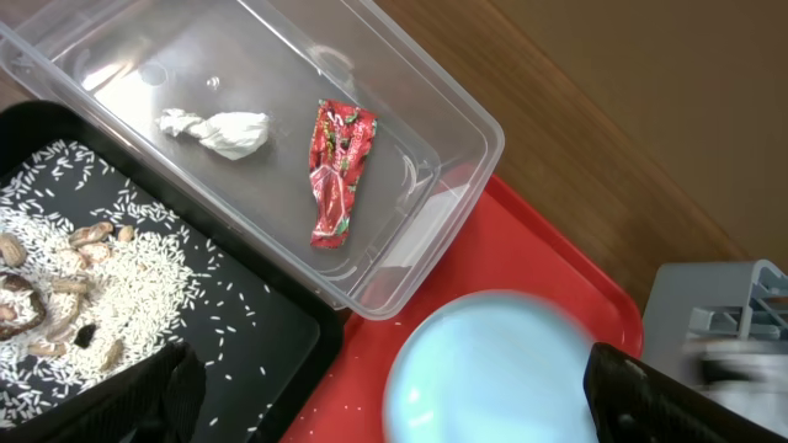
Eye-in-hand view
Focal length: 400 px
The red wrapper at 346,124 is positioned to the gripper's left.
Laterally, the black tray at 291,345 lies away from the gripper tips by 82 mm to the left.
Only counting the approach direction, the black tray at 291,345 is forward of the fingertip plane by 172 mm.
